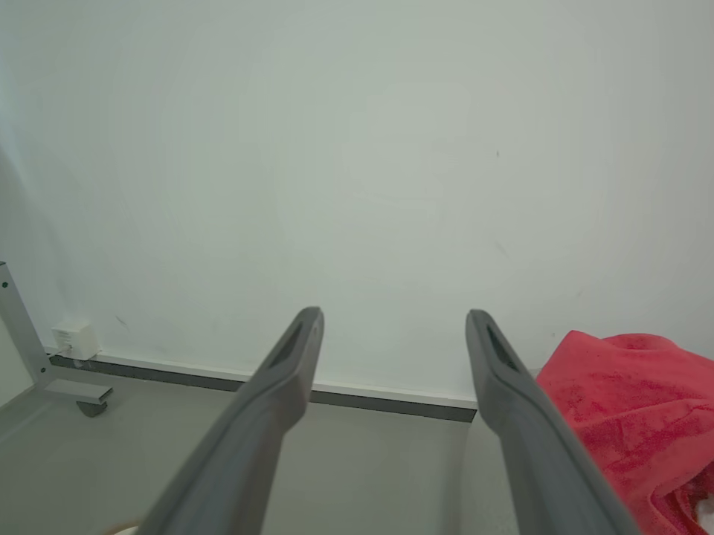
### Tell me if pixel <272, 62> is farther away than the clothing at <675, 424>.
yes

